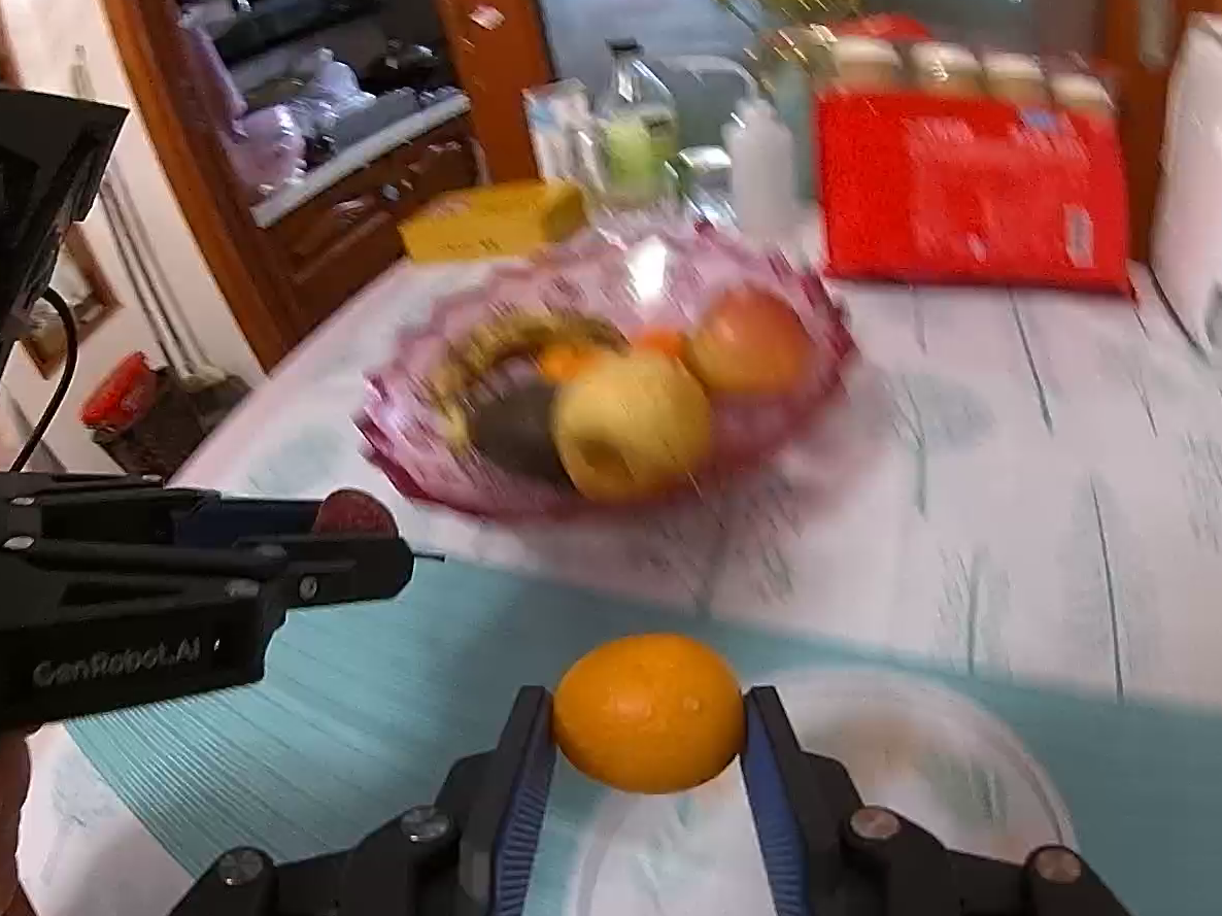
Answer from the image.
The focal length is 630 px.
The breadth of the orange is about 1.4 in.
